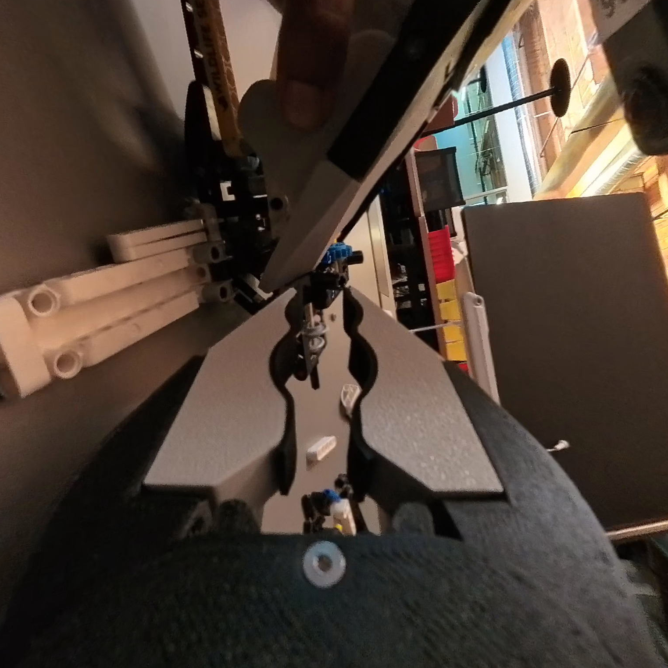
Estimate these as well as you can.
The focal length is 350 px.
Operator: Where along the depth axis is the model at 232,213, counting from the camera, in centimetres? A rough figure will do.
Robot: Looks like 15 cm.
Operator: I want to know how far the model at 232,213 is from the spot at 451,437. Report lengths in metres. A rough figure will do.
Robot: Around 0.13 m.
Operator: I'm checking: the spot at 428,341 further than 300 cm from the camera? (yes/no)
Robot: No.
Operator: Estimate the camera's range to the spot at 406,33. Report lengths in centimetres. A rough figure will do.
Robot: Roughly 9 cm.
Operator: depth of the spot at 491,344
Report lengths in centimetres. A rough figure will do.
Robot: It's 48 cm away.
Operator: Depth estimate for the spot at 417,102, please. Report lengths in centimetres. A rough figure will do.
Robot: Its depth is about 11 cm.
